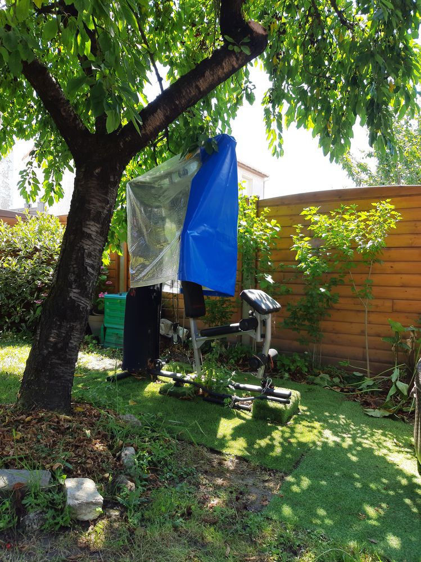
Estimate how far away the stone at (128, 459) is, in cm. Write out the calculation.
Edge pixels: (127, 446), (127, 469)
Physical span ≈ 11.5 cm
Span in the image = 469 - 446 = 23 px
Focal length ≈ 440 px
Depth = focal length × physical span / span in the image = 440 × 11.5 / 23 = 220.0 cm
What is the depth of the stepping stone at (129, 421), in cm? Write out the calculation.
Edge pixels: (121, 414), (140, 426)
Physical span ≈ 15.9 cm
Span in the image = √((140 - 121)² + (426 - 414)²) = 22 px
Depth = focal length × physical span / span in the image = 440 × 15.9 / 22 = 318.0 cm
